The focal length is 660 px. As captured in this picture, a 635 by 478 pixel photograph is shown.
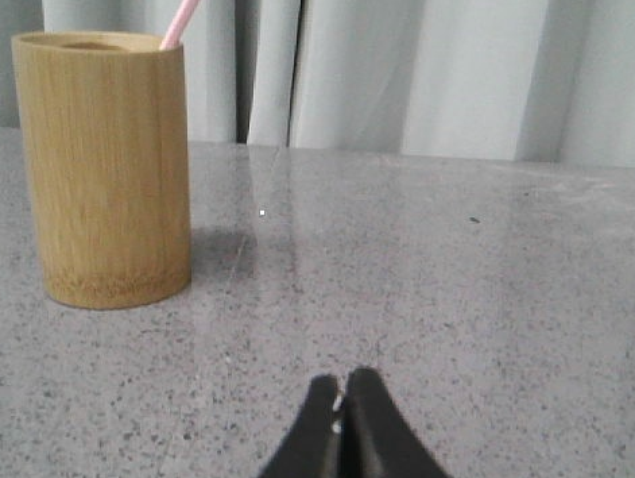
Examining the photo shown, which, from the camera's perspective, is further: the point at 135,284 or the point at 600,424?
the point at 135,284

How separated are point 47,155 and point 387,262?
20.9 centimetres

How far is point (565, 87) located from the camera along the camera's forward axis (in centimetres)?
68.4

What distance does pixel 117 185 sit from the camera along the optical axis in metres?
0.324

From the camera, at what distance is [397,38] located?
2.242 feet

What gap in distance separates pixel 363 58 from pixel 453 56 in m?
0.094

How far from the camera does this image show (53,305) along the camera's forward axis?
0.350 m

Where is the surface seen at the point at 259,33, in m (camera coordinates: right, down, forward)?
(-0.056, -0.201, 0.655)

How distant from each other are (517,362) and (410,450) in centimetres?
25.3

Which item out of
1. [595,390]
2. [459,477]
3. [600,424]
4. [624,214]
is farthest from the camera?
[624,214]

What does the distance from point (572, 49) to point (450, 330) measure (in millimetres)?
440

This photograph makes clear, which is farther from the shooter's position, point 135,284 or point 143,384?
point 135,284

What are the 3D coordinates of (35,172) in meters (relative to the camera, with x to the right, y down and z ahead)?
(-0.136, -0.032, 0.329)

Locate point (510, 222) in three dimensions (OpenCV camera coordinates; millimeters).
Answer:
(150, -13, 512)

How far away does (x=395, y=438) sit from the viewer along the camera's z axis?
8.9cm

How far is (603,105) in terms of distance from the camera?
0.688 m

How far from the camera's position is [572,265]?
0.439 metres

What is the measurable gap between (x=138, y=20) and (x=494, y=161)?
392mm

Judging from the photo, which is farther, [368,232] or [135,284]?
[368,232]

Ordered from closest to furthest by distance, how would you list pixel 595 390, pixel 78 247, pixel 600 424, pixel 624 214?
pixel 600 424, pixel 595 390, pixel 78 247, pixel 624 214

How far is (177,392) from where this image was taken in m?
0.286

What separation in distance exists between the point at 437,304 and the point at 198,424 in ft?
0.530

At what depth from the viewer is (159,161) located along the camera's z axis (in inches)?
13.03
